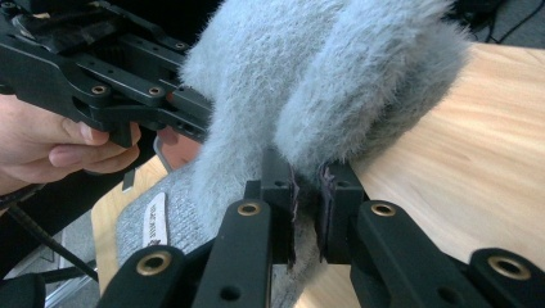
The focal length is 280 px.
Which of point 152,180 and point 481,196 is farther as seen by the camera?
point 152,180

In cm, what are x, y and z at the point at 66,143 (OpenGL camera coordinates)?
(-12.8, 0.7, -17.3)

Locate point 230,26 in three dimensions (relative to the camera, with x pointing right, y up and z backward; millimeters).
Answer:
(-17, 53, -116)

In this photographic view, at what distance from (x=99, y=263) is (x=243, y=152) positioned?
38.7 centimetres

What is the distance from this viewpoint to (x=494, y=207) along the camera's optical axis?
0.798ft

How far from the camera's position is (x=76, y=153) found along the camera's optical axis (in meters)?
0.18

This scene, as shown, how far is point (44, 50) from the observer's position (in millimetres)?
127

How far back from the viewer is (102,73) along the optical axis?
0.431 feet

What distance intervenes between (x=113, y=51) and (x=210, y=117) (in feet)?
0.24

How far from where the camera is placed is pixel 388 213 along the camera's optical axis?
0.224ft

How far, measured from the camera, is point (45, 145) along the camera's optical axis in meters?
0.17

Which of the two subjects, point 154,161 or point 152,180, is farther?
point 154,161

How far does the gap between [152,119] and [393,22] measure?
112mm

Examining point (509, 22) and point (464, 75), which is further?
point (509, 22)

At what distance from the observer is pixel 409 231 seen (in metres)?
0.06

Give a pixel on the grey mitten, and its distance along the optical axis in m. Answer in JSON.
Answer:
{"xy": [321, 84], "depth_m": 0.100}

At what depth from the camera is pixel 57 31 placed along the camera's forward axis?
0.14 metres

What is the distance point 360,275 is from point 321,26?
0.09 meters
